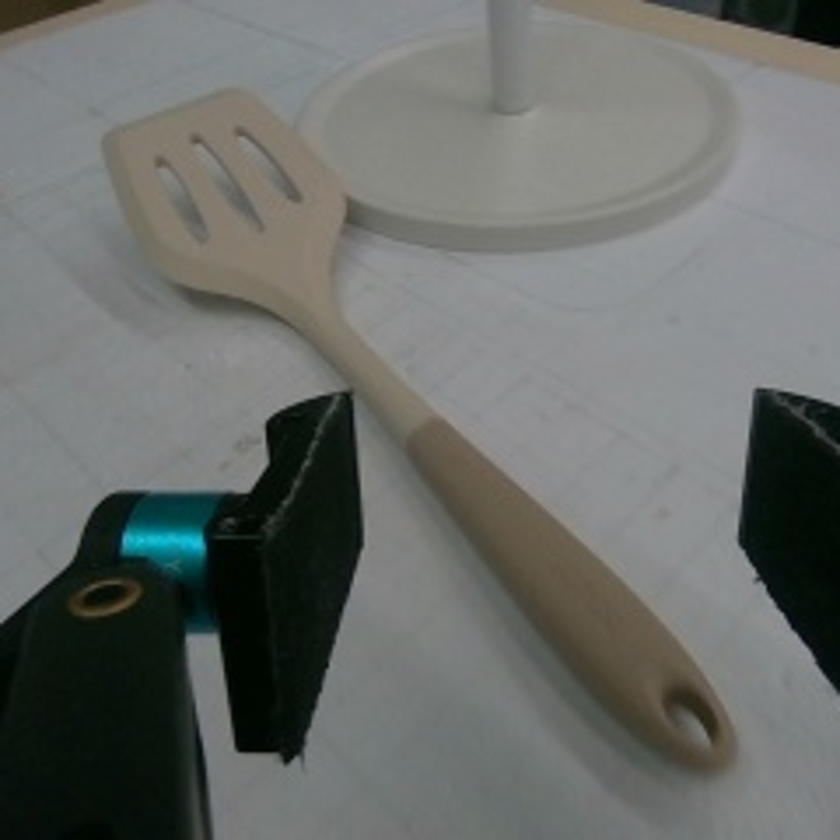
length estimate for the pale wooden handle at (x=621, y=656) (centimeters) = 11.7
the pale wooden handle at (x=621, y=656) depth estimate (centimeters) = 16.8
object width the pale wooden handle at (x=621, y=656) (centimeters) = 2.3
